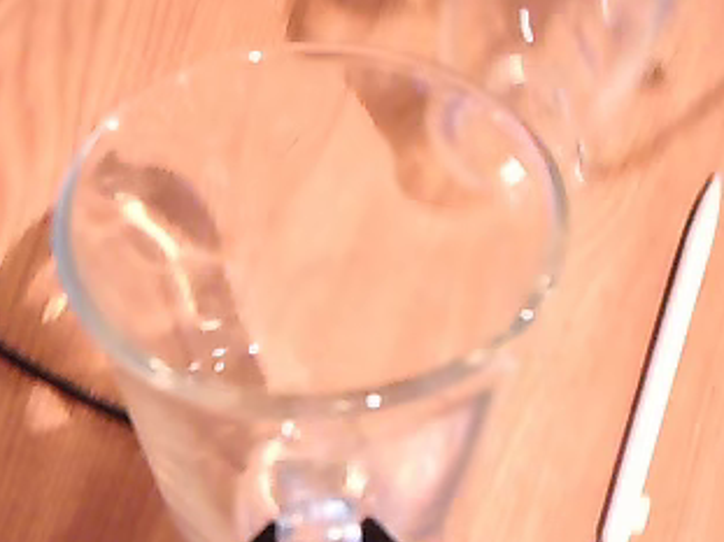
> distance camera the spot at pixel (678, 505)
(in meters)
0.34 meters
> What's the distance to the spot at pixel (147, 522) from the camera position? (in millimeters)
312 millimeters
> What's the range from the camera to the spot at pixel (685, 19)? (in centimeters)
41 centimeters
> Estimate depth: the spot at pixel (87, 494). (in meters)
0.31 meters
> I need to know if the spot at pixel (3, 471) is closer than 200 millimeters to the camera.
No
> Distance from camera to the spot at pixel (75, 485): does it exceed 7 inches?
Yes
